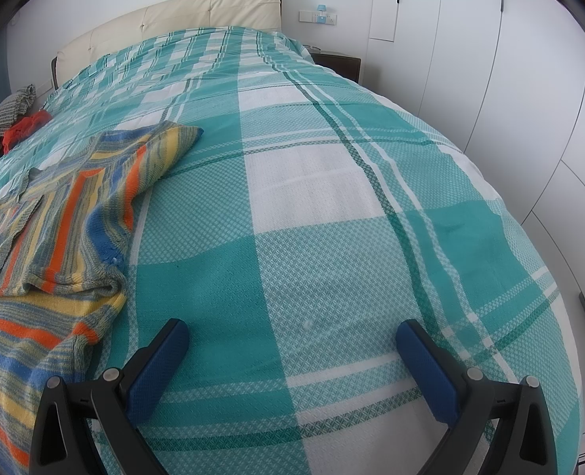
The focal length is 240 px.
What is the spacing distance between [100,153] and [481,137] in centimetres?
108.8

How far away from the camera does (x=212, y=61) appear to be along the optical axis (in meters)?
0.721

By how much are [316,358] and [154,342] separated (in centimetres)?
6.2

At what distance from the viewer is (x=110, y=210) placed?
0.115 meters

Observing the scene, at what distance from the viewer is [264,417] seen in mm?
69

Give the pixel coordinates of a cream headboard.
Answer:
(170, 19)

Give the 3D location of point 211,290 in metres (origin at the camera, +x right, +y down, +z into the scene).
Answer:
(-0.037, 0.024, 0.105)

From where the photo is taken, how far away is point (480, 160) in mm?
705

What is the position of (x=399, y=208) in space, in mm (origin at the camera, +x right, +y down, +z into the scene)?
(64, -18, 136)

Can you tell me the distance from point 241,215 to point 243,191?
2.0cm

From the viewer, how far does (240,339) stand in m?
0.091

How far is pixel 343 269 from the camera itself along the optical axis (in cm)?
11.0

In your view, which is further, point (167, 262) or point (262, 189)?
point (262, 189)

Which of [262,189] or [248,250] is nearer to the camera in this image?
[248,250]

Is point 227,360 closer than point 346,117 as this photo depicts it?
Yes

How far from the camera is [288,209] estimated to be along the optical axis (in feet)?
0.442

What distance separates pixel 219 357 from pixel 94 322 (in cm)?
6.5

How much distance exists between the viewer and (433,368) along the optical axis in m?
0.062
